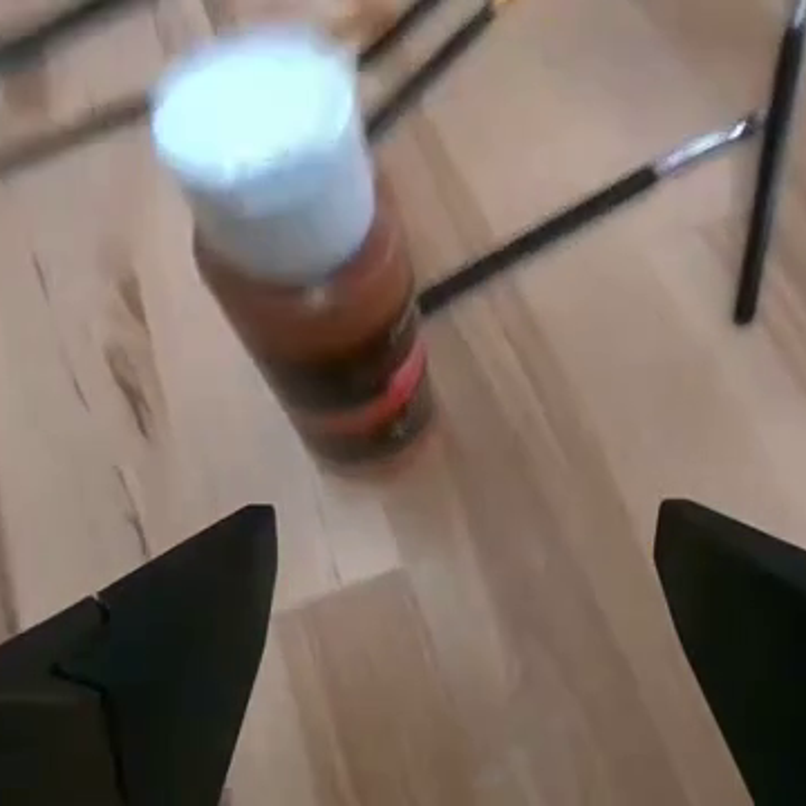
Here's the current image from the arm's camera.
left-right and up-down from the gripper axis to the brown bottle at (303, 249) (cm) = left: 2.5, up: 4.0
